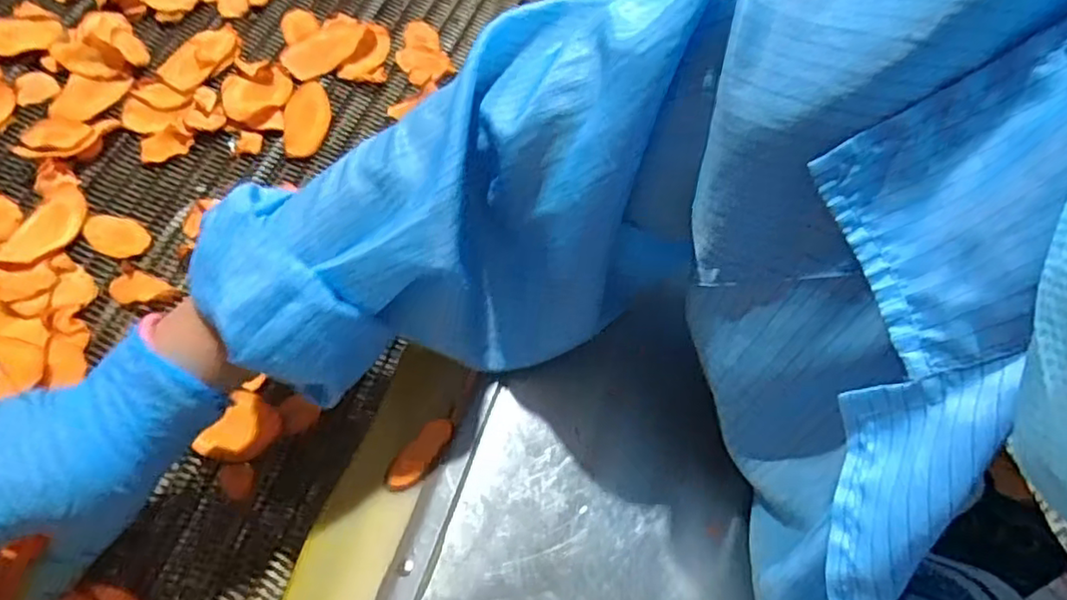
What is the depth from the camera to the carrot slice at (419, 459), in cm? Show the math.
Edges: (452, 421), (389, 489)
Real size across the line of sight ≈ 5.3 cm
Size in pixels = √((452 - 389)² + (489 - 421)²) = 93 px
Focal length ≈ 640 px
Distance = focal length × real size / size in pixels = 640 × 5.3 / 93 = 36.5 cm
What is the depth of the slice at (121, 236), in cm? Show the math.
Edges: (81, 231), (152, 242)
Real size across the line of sight ≈ 5.1 cm
Size in pixels = √((152 - 81)² + (242 - 231)²) = 72 px
Distance = focal length × real size / size in pixels = 640 × 5.1 / 72 = 45.3 cm
